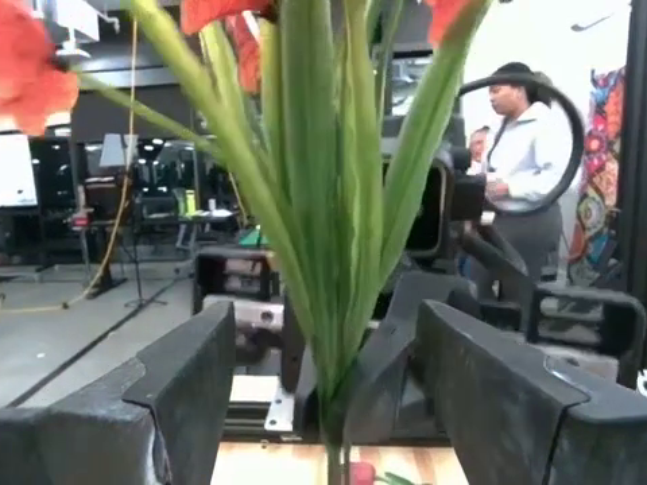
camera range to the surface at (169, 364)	2.7 in
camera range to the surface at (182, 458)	2.7 in
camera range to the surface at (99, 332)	127.6 in
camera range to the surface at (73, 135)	172.9 in
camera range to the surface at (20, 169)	163.7 in
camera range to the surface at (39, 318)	138.0 in
